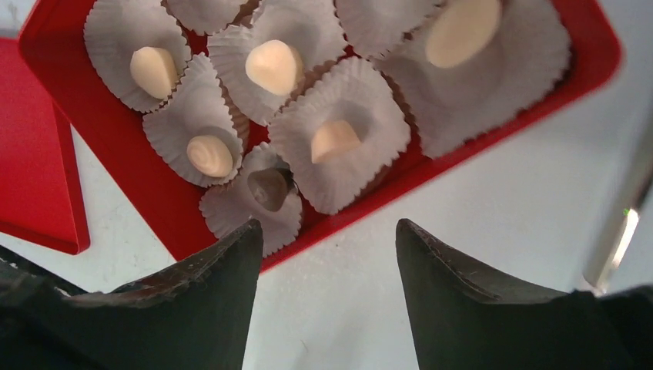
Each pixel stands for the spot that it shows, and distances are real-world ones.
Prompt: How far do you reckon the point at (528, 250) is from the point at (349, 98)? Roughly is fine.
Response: 150mm.

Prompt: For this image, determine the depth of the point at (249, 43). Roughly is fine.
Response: 199mm.

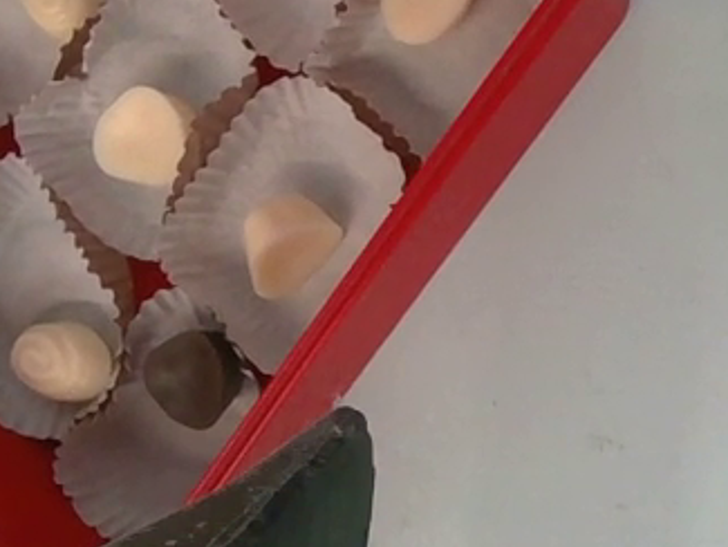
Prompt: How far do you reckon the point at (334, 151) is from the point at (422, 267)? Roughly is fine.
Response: 51mm.

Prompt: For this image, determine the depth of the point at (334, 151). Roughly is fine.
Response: 319mm.

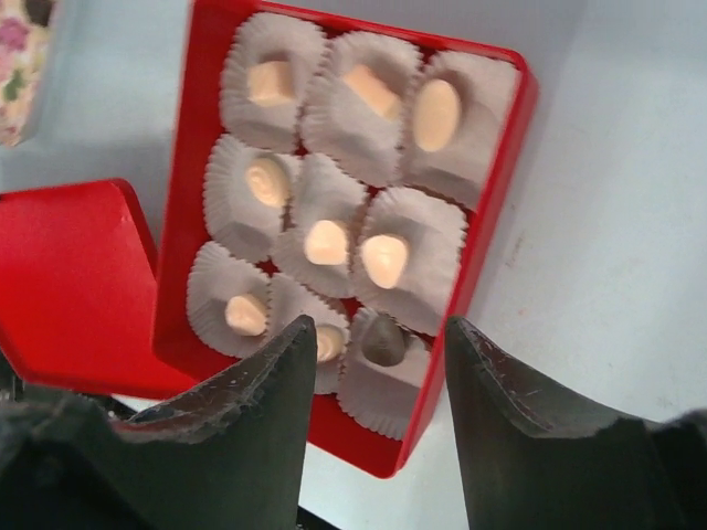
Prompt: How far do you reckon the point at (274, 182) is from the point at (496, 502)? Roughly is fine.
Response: 285mm.

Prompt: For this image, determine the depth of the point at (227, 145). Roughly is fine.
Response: 341mm.

